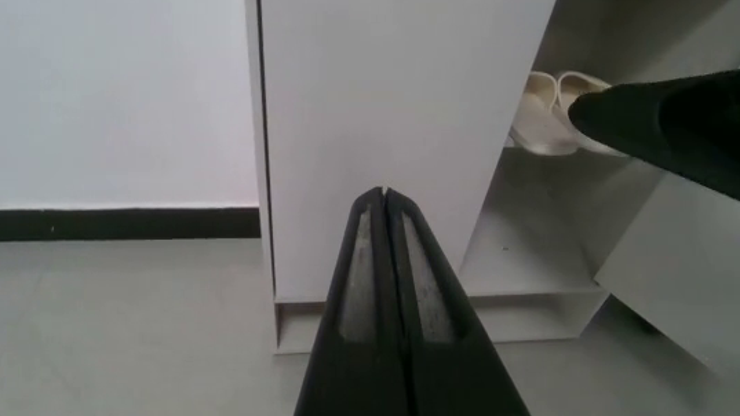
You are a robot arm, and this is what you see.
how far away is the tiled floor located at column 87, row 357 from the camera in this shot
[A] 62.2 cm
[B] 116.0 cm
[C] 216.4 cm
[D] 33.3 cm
A
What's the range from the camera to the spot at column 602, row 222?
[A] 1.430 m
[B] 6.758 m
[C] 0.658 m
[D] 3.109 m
C
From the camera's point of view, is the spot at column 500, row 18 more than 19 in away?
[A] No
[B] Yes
A
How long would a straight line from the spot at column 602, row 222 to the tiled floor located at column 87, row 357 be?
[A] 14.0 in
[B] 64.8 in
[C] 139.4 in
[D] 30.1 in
D
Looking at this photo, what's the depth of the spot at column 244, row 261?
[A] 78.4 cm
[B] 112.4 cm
A
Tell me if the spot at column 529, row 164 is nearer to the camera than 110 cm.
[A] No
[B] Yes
B
